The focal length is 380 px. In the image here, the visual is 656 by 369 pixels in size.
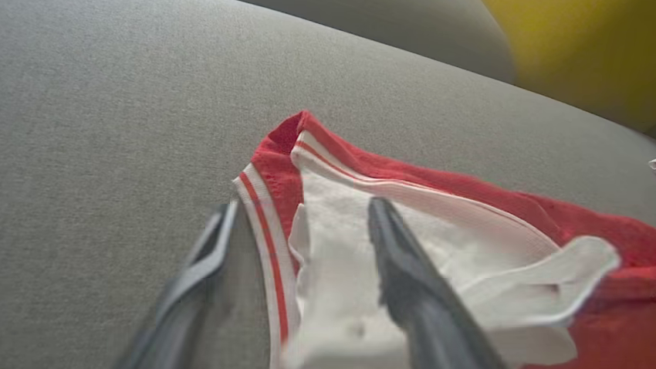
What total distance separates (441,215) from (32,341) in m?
0.172

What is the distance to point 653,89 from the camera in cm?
65.9

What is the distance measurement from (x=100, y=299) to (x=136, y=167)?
62mm

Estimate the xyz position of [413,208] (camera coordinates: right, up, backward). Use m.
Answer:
(0.041, -0.012, -0.186)

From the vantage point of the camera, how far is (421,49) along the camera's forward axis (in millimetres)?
562

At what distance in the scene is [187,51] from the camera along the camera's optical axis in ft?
0.769

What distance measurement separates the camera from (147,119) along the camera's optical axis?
18.7 cm

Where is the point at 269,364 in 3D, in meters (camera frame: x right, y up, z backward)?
(-0.022, -0.069, -0.144)

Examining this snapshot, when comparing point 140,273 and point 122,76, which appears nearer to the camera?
point 140,273

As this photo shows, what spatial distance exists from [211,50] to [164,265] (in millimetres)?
158

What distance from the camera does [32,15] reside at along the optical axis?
203mm

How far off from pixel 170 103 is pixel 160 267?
0.095 m

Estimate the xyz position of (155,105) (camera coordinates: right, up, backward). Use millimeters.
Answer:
(-92, 42, -194)

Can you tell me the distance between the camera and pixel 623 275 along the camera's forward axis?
0.751 feet

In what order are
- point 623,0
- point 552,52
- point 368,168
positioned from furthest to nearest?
point 552,52 → point 623,0 → point 368,168

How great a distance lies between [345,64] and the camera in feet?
1.010

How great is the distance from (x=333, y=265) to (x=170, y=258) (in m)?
0.066

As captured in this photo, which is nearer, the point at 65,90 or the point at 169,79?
the point at 65,90

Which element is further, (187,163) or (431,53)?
(431,53)

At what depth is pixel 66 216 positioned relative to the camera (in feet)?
0.468

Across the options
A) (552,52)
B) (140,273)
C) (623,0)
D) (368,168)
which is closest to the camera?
(140,273)

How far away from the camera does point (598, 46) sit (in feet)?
2.004

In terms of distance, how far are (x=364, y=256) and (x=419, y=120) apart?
167 millimetres
